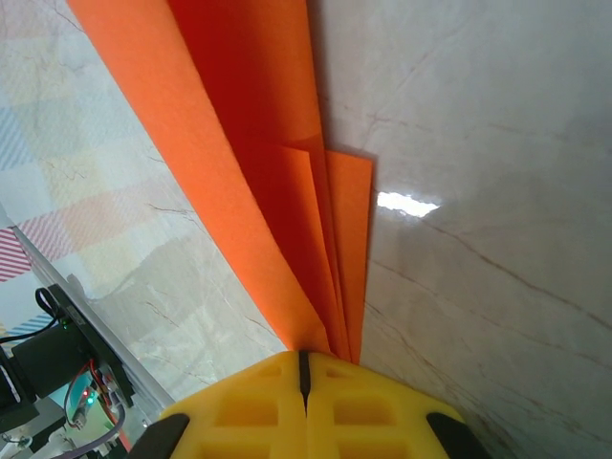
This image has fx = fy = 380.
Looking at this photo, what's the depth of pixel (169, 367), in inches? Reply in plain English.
The distance between the camera and pixel (169, 367) comes out to 8.4 inches.
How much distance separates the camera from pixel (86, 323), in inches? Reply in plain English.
Measured from the camera, pixel (86, 323) is 15.8 inches away.
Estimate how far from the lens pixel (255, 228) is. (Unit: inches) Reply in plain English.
Pixel (255, 228) appears at a camera distance of 3.0 inches.
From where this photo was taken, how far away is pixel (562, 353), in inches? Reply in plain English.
Along the camera's viewing axis, pixel (562, 353) is 1.9 inches out.
